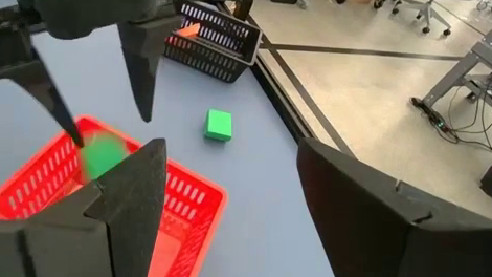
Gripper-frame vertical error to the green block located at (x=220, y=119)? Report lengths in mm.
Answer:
You'd move 115 mm down.
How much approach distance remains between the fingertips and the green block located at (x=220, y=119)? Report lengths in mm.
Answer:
It's 272 mm.
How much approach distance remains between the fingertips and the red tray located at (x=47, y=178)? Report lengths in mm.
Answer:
It's 143 mm.
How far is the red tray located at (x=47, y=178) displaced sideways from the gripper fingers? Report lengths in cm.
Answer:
Around 13.8 cm left.
